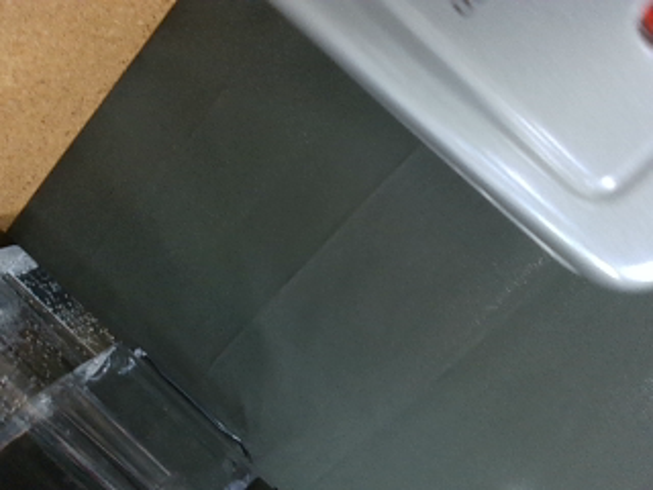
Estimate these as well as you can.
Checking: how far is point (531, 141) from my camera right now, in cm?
9.0 centimeters, roughly.
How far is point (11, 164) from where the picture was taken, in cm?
42.8 centimeters from the camera.
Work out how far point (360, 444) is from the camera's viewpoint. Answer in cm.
Around 47.1 centimeters.
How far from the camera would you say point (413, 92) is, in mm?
Looks like 88 millimeters.
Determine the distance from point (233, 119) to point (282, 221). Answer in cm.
About 8.0 centimeters apart.
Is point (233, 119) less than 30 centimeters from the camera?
No
